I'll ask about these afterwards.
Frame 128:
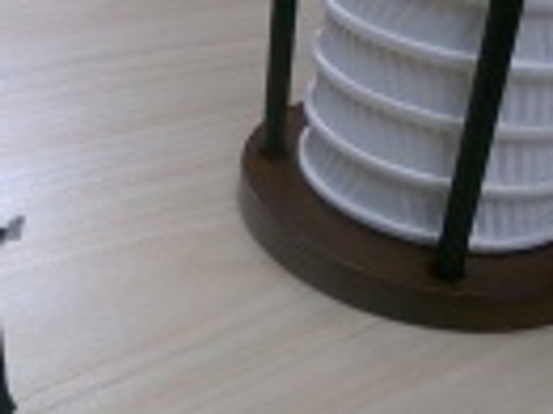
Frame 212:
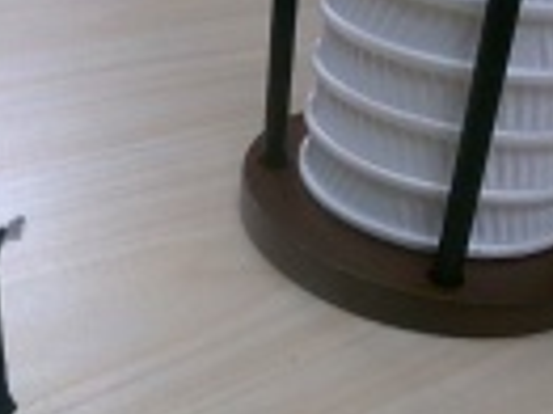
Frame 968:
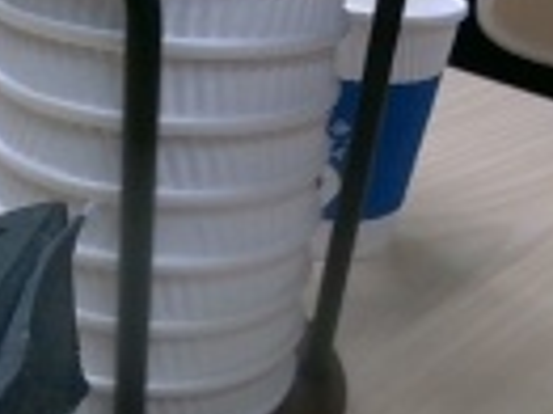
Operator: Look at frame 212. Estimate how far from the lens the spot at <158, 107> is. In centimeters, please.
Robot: 30.9 cm
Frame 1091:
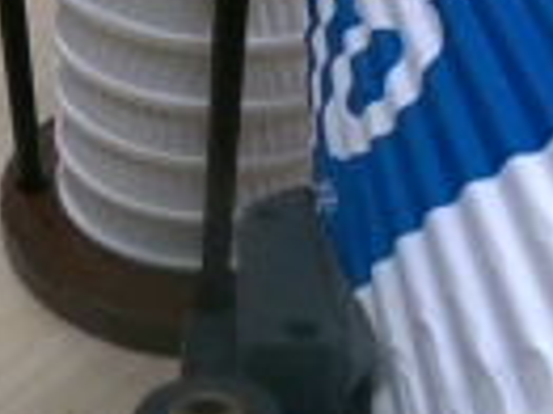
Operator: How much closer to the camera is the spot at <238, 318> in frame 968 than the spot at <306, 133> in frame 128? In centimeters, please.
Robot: 4.9 cm
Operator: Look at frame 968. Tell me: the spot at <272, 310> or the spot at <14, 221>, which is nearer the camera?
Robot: The spot at <14, 221>
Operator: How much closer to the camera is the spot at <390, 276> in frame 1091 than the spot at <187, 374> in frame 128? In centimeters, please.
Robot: 10.8 cm
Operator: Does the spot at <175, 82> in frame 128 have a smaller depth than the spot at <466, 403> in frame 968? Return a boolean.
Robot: False
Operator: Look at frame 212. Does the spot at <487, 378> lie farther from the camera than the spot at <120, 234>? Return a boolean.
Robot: False
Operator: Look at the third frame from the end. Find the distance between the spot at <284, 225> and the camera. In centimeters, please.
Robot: 22.9 cm
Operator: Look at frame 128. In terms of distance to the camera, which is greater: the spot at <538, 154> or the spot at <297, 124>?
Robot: The spot at <297, 124>
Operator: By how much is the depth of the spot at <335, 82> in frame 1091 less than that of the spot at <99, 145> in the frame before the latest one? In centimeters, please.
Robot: 6.7 cm
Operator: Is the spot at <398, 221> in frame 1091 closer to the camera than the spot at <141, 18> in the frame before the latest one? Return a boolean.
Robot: True
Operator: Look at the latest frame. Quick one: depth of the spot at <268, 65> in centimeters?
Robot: 19.1 cm
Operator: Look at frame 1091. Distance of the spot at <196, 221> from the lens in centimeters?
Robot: 21.2 cm
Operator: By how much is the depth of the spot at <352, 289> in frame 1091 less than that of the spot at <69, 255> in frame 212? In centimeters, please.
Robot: 14.0 cm
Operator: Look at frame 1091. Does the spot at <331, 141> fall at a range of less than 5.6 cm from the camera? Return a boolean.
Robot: False
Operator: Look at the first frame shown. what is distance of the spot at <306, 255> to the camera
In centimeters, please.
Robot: 22.0 cm
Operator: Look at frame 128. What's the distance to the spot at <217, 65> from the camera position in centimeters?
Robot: 33.4 cm
